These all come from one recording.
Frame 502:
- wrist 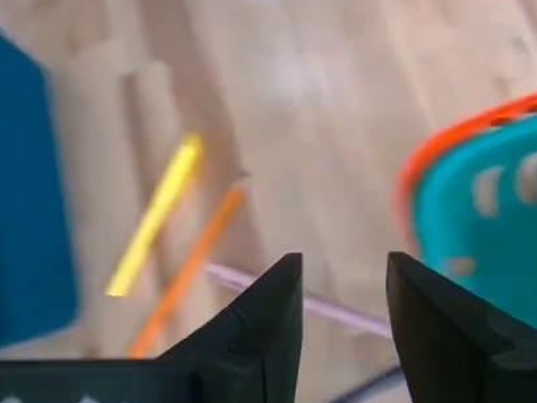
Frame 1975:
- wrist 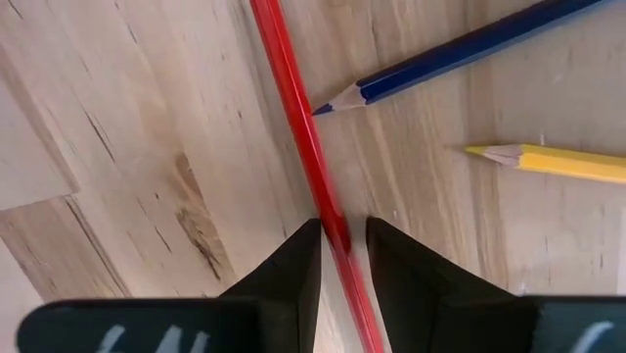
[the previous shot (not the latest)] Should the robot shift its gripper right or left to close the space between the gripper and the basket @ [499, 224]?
right

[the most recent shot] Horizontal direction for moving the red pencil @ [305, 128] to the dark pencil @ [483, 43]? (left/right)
right

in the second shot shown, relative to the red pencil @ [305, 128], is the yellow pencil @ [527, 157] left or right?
right

